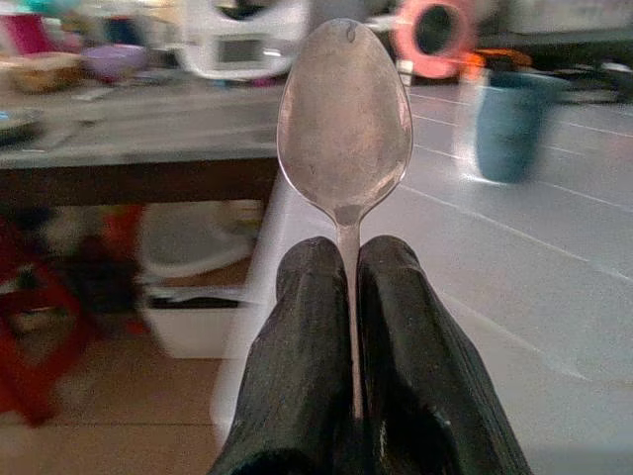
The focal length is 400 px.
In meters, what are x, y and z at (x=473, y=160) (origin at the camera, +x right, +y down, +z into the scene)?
(0.150, -0.068, 0.375)

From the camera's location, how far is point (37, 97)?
0.88 meters

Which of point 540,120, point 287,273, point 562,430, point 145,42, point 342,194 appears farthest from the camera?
point 145,42

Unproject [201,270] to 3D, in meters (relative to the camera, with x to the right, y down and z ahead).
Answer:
(-0.287, 0.097, 1.009)

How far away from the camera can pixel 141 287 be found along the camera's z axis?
1.02m

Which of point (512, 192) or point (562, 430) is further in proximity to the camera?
point (512, 192)

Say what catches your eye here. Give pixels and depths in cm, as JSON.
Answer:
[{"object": "spoon", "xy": [345, 115], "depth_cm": 12.5}]

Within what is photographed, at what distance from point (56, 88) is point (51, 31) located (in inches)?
8.39

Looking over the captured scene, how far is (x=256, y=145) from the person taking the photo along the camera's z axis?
0.54 metres

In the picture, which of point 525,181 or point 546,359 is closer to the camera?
point 546,359

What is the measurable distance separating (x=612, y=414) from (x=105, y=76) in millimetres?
1125

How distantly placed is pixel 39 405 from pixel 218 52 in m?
0.94

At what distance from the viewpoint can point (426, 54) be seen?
29.11 inches

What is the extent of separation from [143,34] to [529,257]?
1144mm

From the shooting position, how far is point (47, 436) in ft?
3.04

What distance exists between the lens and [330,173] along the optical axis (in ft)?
0.41

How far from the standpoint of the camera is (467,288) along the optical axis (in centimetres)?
24.8

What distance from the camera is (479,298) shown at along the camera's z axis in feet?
0.79
